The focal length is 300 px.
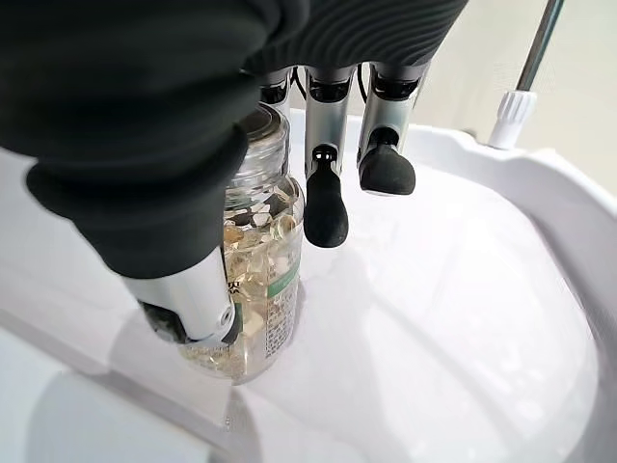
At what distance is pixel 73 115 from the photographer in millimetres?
45

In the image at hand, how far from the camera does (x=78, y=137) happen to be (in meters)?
0.05

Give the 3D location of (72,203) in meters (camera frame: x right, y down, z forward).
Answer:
(-0.040, -0.005, 0.051)

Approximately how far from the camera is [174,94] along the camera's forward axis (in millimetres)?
49

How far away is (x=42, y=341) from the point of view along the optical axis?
138 millimetres

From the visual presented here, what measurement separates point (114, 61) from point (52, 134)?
0.01m

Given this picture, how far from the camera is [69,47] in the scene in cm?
4.1

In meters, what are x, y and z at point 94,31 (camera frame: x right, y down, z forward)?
(-0.029, -0.028, 0.040)

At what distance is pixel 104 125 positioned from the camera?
0.05 m

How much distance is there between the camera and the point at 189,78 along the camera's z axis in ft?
0.16

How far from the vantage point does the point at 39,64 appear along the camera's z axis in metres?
0.04

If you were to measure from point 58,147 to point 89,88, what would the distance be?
1.1 centimetres

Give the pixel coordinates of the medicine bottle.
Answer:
(253, 289)
